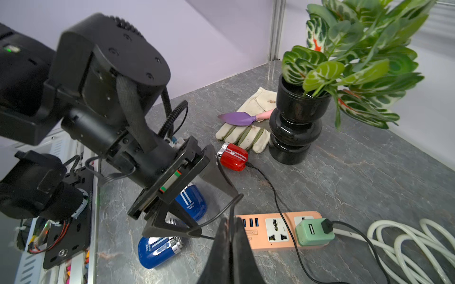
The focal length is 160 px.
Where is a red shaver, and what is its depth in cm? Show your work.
Location: (234, 157)
Edge pixels: (219, 150), (245, 163)
Size in the image = sqrt((245 - 219)**2 + (163 - 150)**2) = 29 px
Real size ~ 6.7 cm
Depth = focal length * real size / size in the image = 160 * 6.7 / 29 = 37.0 cm
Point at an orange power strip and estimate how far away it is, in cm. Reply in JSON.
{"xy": [278, 229], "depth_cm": 26.8}
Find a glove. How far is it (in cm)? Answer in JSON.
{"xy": [246, 137], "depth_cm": 42.8}
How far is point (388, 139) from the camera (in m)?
0.40
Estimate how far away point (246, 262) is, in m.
0.07
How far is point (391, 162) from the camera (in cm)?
36.1
